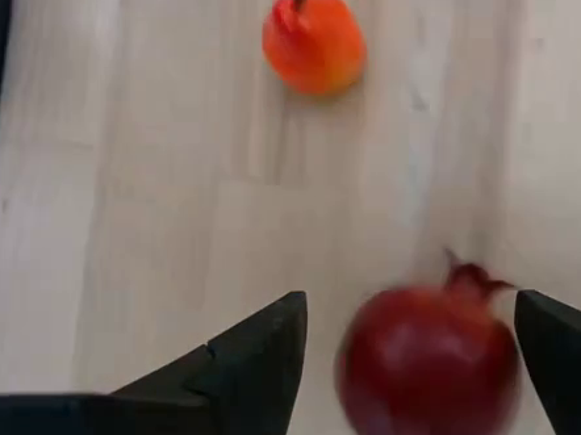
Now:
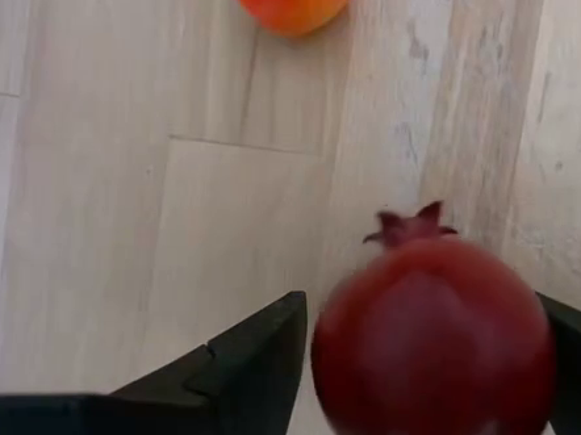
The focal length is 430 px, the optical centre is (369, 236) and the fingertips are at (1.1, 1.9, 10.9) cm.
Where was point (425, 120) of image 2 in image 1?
[426, 160]
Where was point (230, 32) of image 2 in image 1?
[267, 94]
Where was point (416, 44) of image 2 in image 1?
[418, 99]
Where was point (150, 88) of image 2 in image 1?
[202, 138]
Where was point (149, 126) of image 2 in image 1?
[201, 168]
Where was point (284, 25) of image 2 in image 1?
[310, 89]
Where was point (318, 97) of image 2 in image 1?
[339, 146]
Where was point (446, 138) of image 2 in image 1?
[443, 175]
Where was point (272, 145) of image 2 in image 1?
[302, 183]
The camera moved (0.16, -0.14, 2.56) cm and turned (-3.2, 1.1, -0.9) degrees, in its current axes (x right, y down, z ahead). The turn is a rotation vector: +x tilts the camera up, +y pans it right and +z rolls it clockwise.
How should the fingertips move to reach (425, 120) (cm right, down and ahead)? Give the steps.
Same point in image 1: (426, 160)
Lens distortion: small
Corrected for the turn = (426, 160) rotated by (3.2, -1.1, 0.9) degrees = (420, 136)
Parallax in y = 136 − 120 = 16 px
Pixels from centre = 136 − 236 = -100 px
Depth = (focal length × move down − pixels from centre × move ahead) ÷ parallax = (430 × (-0.14) − (-100) × 2.56) ÷ 16 = (-60.2 − (-256)) ÷ 16 = 195.8 ÷ 16 = 12.2 cm
Right of the camera = (x − centre x) × depth ÷ focal length = (425 − 369) × 12.2 ÷ 430 = 1.6 cm
Down from the camera = (y − centre y) × depth ÷ focal length = (120 − 236) × 12.2 ÷ 430 = -3.3 cm
From the fingertips = (right, down, depth) − fingertips = (1.6, -3.3, 12.2) − (1.1, 1.9, 10.9) = (0.5, -5.2, 1.3) cm
Between the fingers? no
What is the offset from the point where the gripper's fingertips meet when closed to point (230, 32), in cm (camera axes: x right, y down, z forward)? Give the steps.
Same point in image 1: (267, 94)
Lens distortion: small
Corrected for the turn = (267, 94) rotated by (3.2, -1.1, 0.9) degrees = (259, 64)
Parallax in y = 64 − 32 = 32 px
Pixels from centre = 64 − 236 = -172 px
Depth = (focal length × move down − pixels from centre × move ahead) ÷ parallax = (430 × (-0.14) − (-172) × 2.56) ÷ 32 = (-60.2 − (-440.32)) ÷ 32 = 380.12 ÷ 32 = 11.9 cm
Right of the camera = (x − centre x) × depth ÷ focal length = (230 − 369) × 11.9 ÷ 430 = -3.8 cm
Down from the camera = (y − centre y) × depth ÷ focal length = (32 − 236) × 11.9 ÷ 430 = -5.6 cm
From the fingertips = (right, down, depth) − fingertips = (-3.8, -5.6, 11.9) − (1.1, 1.9, 10.9) = (-4.9, -7.5, 1.0) cm
Between the fingers? no
